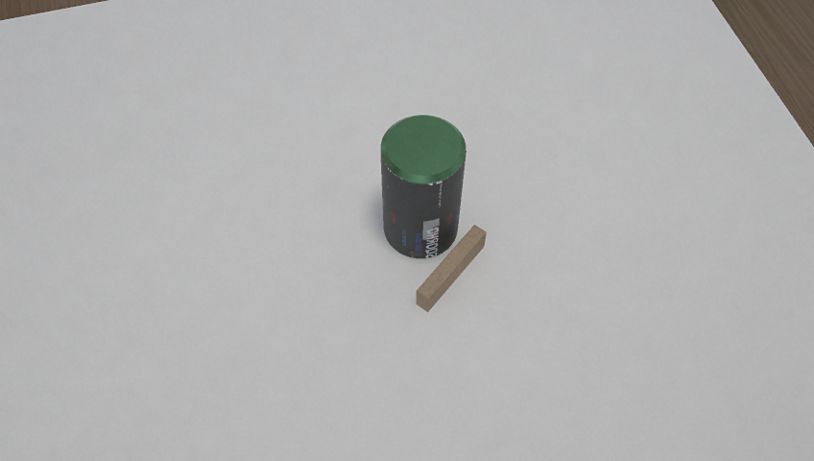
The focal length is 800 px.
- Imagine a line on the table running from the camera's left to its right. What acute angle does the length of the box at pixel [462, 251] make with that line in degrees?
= 52
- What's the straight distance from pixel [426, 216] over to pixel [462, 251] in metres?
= 0.06
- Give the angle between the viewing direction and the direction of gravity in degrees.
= 32
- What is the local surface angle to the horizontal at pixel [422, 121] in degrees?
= 0
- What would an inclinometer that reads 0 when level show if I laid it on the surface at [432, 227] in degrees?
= 90
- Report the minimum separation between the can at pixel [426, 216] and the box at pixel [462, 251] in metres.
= 0.01
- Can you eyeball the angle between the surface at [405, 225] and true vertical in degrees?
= 0
